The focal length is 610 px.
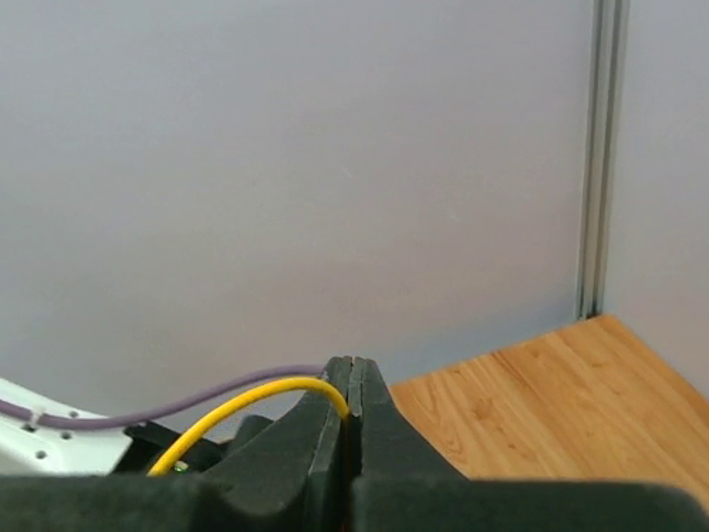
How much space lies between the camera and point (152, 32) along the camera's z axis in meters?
0.642

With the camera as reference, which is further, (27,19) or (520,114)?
(520,114)

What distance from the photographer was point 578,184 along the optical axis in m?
0.879

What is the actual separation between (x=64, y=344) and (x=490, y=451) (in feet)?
1.830

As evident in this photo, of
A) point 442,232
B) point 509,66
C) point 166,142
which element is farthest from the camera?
point 442,232

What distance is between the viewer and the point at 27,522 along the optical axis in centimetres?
3.2

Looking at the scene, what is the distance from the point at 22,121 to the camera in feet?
2.131

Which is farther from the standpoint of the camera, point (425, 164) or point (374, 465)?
point (425, 164)

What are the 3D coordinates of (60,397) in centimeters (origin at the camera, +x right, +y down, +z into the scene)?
(-38.8, 17.4, 81.3)

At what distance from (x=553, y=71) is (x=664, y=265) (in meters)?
0.294

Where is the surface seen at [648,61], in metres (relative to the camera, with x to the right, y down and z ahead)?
(0.355, -0.245, 0.728)

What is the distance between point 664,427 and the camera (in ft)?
2.463

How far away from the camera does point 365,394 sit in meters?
0.112

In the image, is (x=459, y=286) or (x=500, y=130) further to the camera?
(x=459, y=286)

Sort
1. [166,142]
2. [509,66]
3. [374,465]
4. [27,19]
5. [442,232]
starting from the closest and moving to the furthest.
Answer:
1. [374,465]
2. [27,19]
3. [166,142]
4. [509,66]
5. [442,232]

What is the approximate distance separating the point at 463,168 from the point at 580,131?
0.578ft

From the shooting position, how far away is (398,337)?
0.921 m

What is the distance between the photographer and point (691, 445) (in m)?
0.719

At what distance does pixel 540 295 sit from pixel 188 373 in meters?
0.547

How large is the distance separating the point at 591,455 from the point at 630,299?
27.1cm

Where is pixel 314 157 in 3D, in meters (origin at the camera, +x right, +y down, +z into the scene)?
(-0.047, -0.131, 0.752)

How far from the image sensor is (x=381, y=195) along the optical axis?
31.54 inches

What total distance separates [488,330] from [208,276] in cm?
44.6
